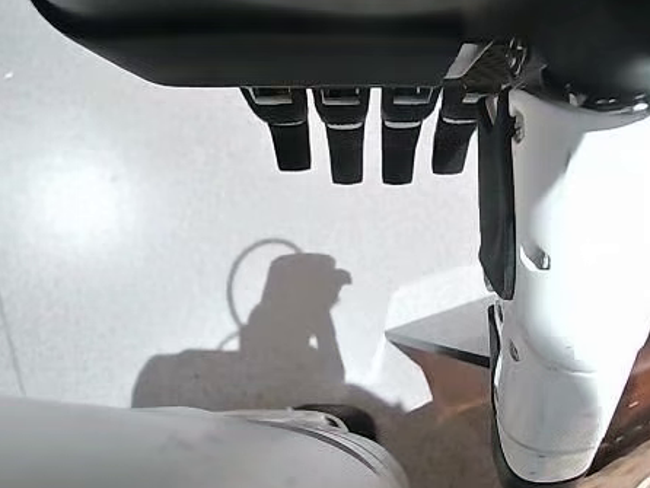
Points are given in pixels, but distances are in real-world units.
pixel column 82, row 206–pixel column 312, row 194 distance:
23.6 centimeters
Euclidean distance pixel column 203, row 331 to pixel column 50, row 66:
34.2 centimeters
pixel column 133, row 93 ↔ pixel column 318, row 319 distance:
32.0 centimeters
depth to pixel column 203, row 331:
49.2 centimeters
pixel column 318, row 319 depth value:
48.9 centimeters
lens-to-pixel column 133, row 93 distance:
53.9 centimeters
